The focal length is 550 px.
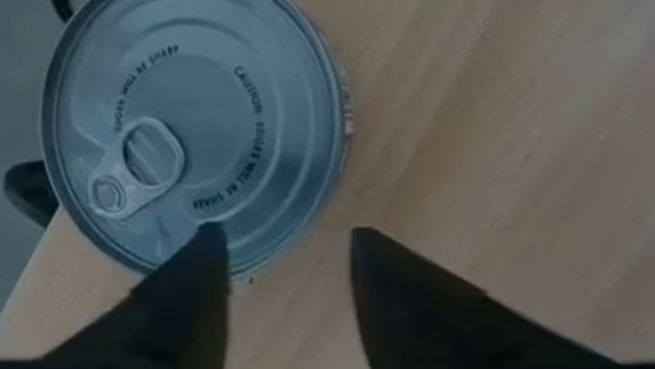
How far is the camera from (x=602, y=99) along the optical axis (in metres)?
0.15

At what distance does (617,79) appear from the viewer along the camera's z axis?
14.9cm

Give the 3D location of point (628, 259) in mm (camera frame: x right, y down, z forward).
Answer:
(78, 19, 154)

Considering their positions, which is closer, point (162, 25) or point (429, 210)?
point (162, 25)

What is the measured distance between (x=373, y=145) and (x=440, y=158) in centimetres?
1.9

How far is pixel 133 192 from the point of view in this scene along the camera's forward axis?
133mm

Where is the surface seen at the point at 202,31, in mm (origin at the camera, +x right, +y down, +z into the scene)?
(-30, -37, 126)

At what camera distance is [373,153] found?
6.38 inches

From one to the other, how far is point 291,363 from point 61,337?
86 mm

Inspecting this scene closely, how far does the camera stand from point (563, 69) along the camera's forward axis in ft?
0.50

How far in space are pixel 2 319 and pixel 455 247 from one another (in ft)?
0.54

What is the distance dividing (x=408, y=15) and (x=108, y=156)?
9.1 cm

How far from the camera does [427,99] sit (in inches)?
6.21

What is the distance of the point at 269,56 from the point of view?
125 millimetres

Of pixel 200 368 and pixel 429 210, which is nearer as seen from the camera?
pixel 200 368

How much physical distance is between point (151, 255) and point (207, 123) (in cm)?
3.9

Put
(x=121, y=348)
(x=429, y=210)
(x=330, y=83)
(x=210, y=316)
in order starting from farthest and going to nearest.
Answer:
(x=429, y=210) > (x=330, y=83) > (x=210, y=316) > (x=121, y=348)

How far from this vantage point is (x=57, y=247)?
7.21 inches

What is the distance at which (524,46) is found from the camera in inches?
5.98

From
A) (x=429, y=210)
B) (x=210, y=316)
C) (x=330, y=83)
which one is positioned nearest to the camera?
(x=210, y=316)

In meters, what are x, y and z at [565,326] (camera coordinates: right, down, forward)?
(0.063, 0.038, 0.159)

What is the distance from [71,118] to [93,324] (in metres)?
0.09

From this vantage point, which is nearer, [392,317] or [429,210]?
[392,317]
